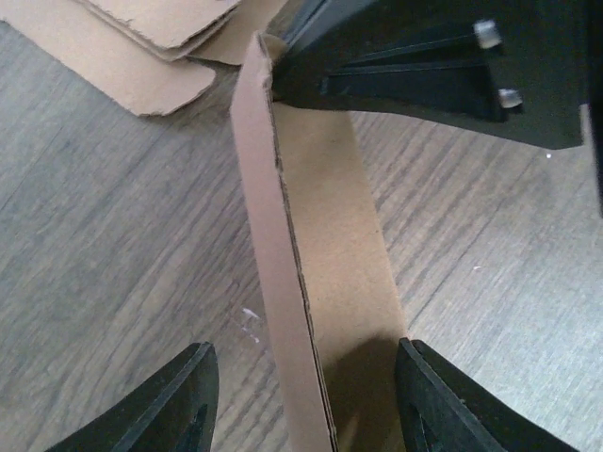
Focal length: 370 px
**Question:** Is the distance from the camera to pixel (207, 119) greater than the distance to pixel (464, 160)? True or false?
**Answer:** True.

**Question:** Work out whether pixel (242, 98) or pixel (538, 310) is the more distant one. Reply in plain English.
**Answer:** I think pixel (538, 310).

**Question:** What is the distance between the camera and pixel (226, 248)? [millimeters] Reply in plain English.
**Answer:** The camera is 251 millimetres from pixel (226, 248).

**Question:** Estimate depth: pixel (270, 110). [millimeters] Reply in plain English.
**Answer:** It's 92 millimetres away.

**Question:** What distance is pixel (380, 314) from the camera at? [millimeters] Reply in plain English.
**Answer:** It's about 103 millimetres away.

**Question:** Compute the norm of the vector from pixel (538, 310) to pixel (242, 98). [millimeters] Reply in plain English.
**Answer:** Roughly 204 millimetres.

